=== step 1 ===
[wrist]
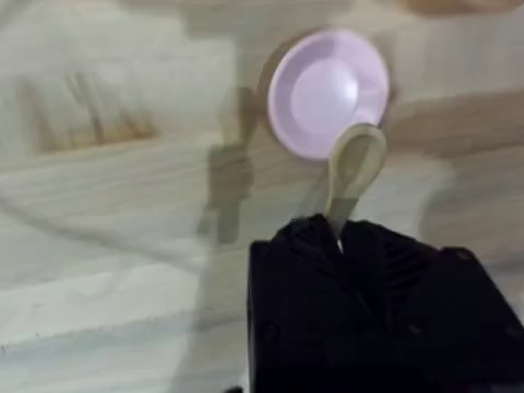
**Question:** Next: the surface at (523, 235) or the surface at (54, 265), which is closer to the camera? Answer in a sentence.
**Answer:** Comparing the surface at (523, 235) with the surface at (54, 265), the nearer to the camera is the surface at (54, 265).

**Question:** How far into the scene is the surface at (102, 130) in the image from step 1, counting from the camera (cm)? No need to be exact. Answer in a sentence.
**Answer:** Measured from the camera, the surface at (102, 130) in the image from step 1 is 25 centimeters away.

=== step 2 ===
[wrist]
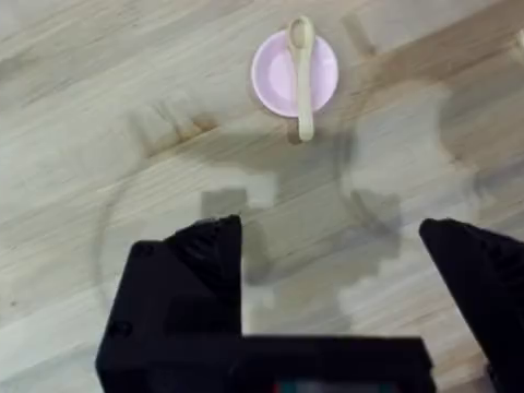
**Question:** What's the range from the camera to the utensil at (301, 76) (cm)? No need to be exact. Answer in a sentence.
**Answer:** In this image, the depth of the utensil at (301, 76) is roughly 36 centimeters.

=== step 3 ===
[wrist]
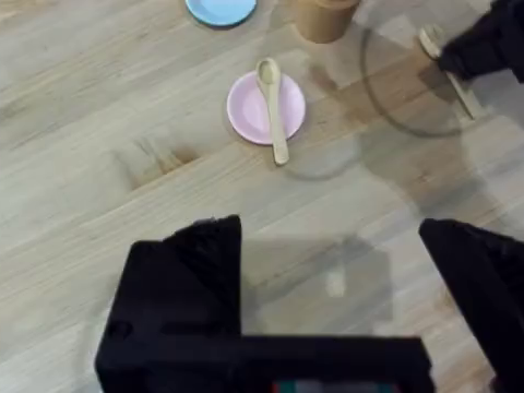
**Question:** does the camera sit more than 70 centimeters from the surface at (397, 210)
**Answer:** nope

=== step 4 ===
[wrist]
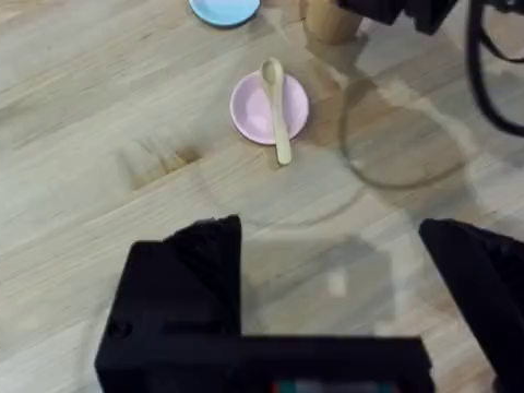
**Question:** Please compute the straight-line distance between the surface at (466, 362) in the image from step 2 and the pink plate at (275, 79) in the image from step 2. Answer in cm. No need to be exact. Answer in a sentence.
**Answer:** The estimated distance from the pink plate at (275, 79) in the image from step 2 to the surface at (466, 362) in the image from step 2 is 33 centimeters.

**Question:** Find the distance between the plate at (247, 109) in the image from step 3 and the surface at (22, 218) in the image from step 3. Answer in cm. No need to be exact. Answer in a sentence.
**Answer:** Measured in 3D, the distance from the plate at (247, 109) in the image from step 3 to the surface at (22, 218) in the image from step 3 is 25 centimeters.

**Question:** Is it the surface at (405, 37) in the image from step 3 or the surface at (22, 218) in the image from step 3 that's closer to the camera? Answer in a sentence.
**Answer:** When the surface at (405, 37) in the image from step 3 and the surface at (22, 218) in the image from step 3 are compared by distance to the camera, the closer is the surface at (22, 218) in the image from step 3.

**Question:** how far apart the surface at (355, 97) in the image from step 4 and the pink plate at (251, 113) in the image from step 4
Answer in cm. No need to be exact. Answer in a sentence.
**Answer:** distance from the surface at (355, 97) in the image from step 4 to the pink plate at (251, 113) in the image from step 4 is roughly 11 centimeters

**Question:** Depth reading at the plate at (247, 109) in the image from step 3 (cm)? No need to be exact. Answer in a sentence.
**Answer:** Seen from the camera, the plate at (247, 109) in the image from step 3 lies at a depth of 41 centimeters.

